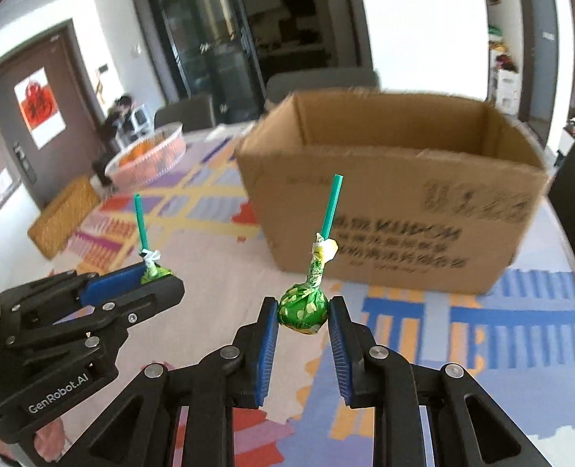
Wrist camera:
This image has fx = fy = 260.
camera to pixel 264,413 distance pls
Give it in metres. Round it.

roughly 0.18 metres

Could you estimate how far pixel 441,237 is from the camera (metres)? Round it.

roughly 0.16 metres

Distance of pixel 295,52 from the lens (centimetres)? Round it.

roughly 278 centimetres

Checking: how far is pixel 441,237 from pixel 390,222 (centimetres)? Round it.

roughly 4 centimetres

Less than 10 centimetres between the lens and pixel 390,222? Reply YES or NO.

NO

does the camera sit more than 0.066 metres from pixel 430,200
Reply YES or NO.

YES

